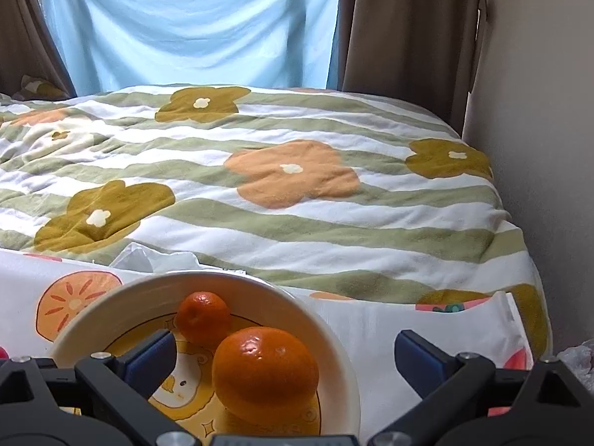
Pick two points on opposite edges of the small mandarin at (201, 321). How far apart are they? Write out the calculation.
True size ≈ 3.9 cm
Edge pixels: (185, 340), (223, 299)
Apparent size = √((223 − 185)² + (340 − 299)²) = 56 px
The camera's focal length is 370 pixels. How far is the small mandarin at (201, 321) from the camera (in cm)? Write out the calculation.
Depth = focal length × true size / apparent size = 370 × 3.9 / 56 = 25.8 cm
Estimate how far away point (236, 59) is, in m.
1.39
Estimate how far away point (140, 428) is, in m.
0.06
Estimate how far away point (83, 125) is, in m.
0.99
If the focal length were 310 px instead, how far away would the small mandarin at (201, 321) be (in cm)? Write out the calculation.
Depth = focal length × true size / apparent size = 310 × 3.9 / 56 = 21.6 cm
